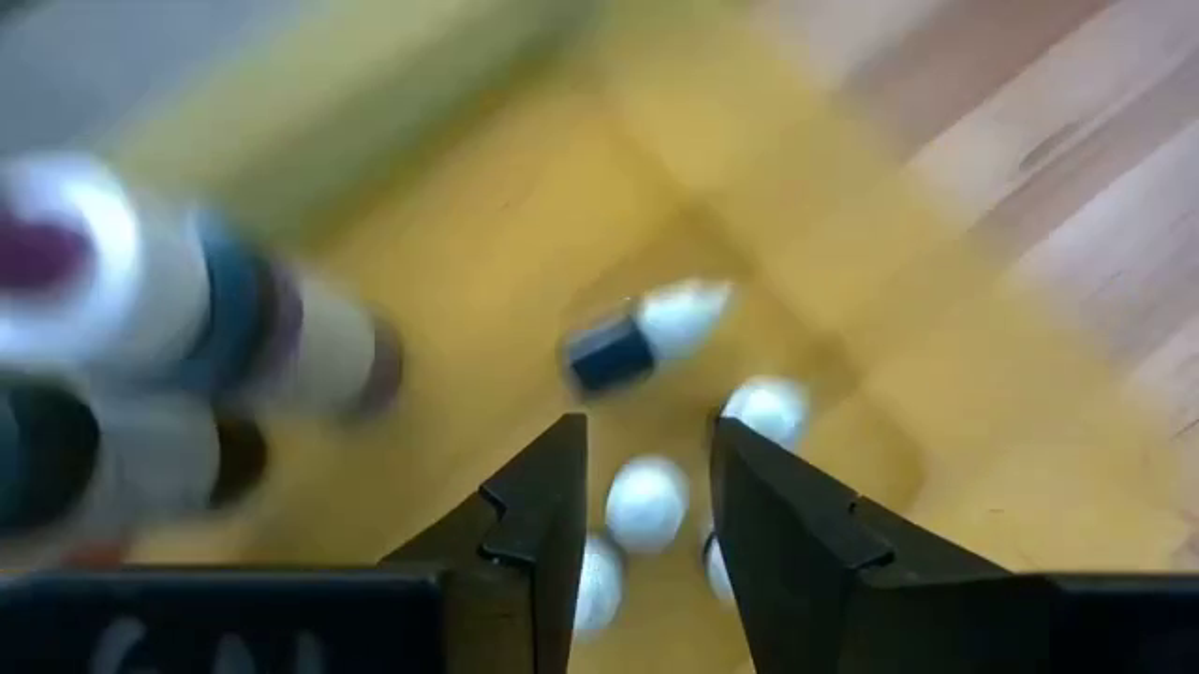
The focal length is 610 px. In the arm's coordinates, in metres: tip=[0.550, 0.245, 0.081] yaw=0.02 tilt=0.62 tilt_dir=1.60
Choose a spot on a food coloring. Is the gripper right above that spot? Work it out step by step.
Food coloring: pixel (645, 502)
Where the gripper would land: (643, 468)
Error right in the picture ≈ 0.000 m
Error up in the picture ≈ -0.009 m
Picture right, in the arm's axes = (cos(yaw), sin(yaw)) = (cos(0.02), sin(0.02)) = (1.000, 0.020)
Picture up, in the arm's axes = (-sin(yaw), cos(yaw)) = (-0.020, 1.000)
Move = error right × picture right + error up × picture up = 0.000 × (1.000, 0.020) + (-0.009) × (-0.020, 1.000) = (0.000, -0.009) m
Target = tip + move = (0.550, 0.245) + (0.000, -0.009) = (0.550, 0.236) m
Length of the move = √(0.000² + (-0.009)²) = 0.009 m
Lined up (within 0.02 m)? 0.009 < 0.02, so yes
